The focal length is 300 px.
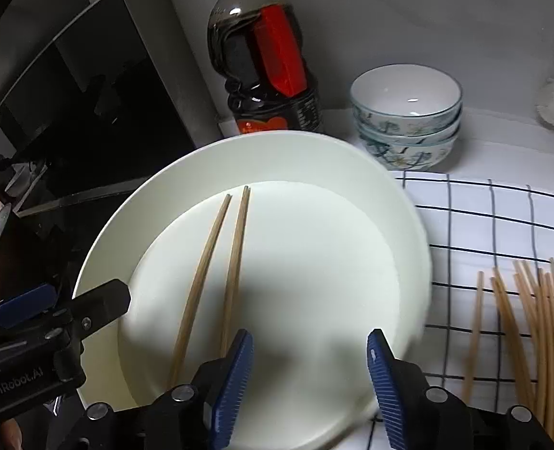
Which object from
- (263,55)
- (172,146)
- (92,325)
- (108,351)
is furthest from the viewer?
(172,146)

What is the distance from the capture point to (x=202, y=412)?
0.066 meters

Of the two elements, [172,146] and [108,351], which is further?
[172,146]

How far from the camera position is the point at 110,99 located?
0.335 meters

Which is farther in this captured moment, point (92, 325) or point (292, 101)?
point (292, 101)

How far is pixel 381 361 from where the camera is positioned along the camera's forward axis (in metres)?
0.089

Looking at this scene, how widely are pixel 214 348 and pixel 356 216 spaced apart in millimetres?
165

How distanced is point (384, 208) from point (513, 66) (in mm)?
278

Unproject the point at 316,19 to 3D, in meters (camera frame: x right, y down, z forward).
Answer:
(0.038, -0.248, 0.288)

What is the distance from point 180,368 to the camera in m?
0.208

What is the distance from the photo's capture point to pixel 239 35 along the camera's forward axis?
235 millimetres

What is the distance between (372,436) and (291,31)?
1.120 feet

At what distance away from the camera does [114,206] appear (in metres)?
0.451

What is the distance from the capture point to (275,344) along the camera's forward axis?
202 mm

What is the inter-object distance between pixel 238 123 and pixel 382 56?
0.627 ft

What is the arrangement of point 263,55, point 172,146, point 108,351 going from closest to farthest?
point 108,351 < point 263,55 < point 172,146

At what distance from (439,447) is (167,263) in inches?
11.20

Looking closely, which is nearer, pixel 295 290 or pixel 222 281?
pixel 295 290

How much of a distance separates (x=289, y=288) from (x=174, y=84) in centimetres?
28.8

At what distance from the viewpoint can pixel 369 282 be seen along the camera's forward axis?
214 millimetres

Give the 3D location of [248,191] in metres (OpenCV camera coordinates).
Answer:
(-0.031, -0.035, 0.313)

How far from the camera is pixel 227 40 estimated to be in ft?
0.781

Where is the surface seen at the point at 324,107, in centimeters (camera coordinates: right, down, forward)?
(6.1, -16.3, 38.0)
